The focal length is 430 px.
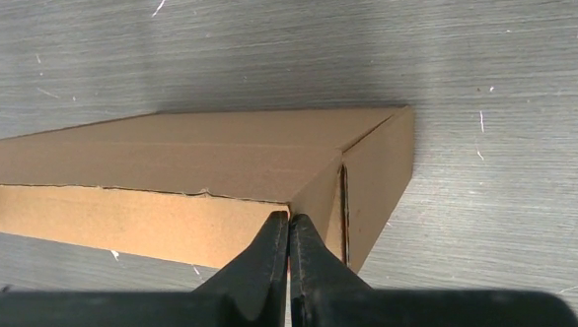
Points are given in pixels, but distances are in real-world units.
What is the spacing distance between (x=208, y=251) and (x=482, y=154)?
22.7cm

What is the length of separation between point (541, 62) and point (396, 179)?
0.138 meters

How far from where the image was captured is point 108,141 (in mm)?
243

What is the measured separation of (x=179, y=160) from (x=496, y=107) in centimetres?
24.2

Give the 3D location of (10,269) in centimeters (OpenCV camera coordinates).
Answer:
(-40.2, 15.3, 61.3)

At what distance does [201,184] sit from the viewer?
0.517 ft

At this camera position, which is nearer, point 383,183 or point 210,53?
point 383,183

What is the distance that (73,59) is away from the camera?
0.475m

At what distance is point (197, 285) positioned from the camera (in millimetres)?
475

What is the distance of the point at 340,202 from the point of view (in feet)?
0.583

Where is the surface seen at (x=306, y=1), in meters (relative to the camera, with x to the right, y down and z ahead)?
(0.015, -0.135, 0.357)

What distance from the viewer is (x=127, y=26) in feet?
1.429

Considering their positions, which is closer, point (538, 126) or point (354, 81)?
point (538, 126)

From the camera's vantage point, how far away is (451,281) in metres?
0.357

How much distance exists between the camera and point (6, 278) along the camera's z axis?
0.623 m

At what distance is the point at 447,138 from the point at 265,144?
0.190 meters

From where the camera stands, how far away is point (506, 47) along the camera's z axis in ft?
0.999

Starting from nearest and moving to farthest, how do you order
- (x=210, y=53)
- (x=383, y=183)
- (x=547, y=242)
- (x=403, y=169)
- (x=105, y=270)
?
(x=383, y=183), (x=403, y=169), (x=547, y=242), (x=210, y=53), (x=105, y=270)

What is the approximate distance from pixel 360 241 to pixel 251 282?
12.3 centimetres

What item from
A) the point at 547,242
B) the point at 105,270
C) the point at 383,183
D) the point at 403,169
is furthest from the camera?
the point at 105,270

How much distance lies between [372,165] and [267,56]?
20.1cm

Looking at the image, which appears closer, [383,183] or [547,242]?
[383,183]

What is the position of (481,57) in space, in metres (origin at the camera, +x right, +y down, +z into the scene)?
(0.142, -0.078, 0.312)
